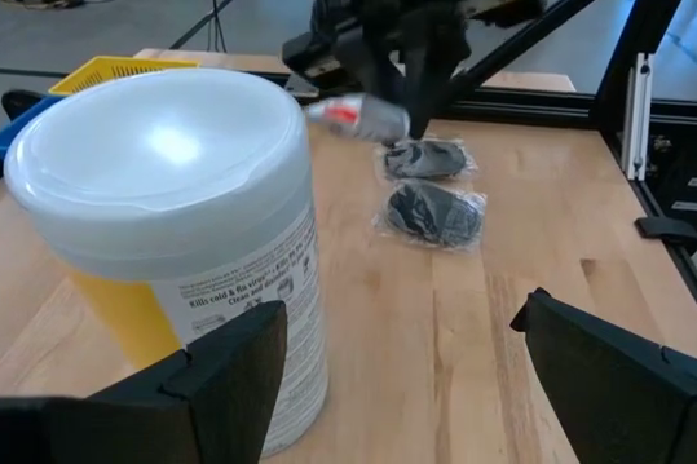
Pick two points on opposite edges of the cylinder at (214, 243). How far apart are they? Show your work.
Physical size ≈ 10.0 cm
Endpoints: (104, 323), (311, 175)
Size in pixels = √((311 − 104)² + (323 − 175)²) = 254 px
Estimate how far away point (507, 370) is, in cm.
31.5
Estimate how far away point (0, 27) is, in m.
2.99
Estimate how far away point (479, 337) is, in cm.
33.5
